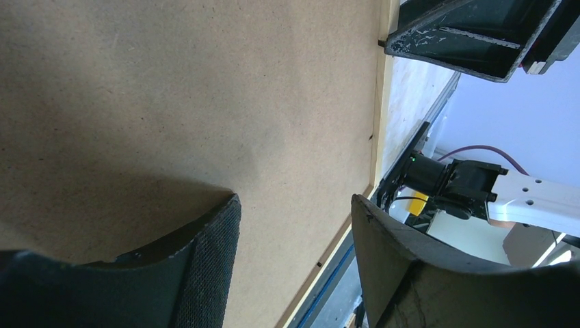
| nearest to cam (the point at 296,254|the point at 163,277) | The point at 163,277 |
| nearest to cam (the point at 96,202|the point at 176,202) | The point at 96,202 |
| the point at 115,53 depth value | 0.082 m |
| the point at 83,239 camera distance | 0.096 m |
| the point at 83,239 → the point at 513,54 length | 0.242 m |
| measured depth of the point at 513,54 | 0.182 m |
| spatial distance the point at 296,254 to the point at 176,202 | 0.164 m |
